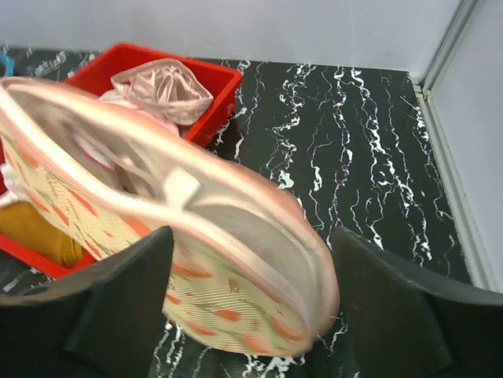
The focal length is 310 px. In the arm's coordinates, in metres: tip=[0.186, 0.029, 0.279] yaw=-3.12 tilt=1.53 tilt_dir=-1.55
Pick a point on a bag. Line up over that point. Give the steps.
Bag: pixel (268, 279)
Going straight down, the gripper lands at: (259, 349)
Gap right in the picture ~ 0.009 m
Gap up in the picture ~ -0.012 m (measured in the arm's xy plane; from this camera angle, the point appears above the landing spot)
Picture right, in the arm's axes = (cos(yaw), sin(yaw)) = (cos(-3.12), sin(-3.12)) = (-1.000, -0.022)
Picture up, in the arm's axes = (-sin(yaw), cos(yaw)) = (0.022, -1.000)
Move = gap right * picture right + gap up * picture up = 0.009 * (-1.000, -0.022) + (-0.012) * (0.022, -1.000) = (-0.009, 0.012) m
Goal = tip + move = (0.186, 0.029) + (-0.009, 0.012) = (0.177, 0.041) m
Distance to move = sqrt((-0.009)**2 + 0.012**2) = 0.015 m
Lined up before the move (within 0.02 m)? 0.015 < 0.02, so yes
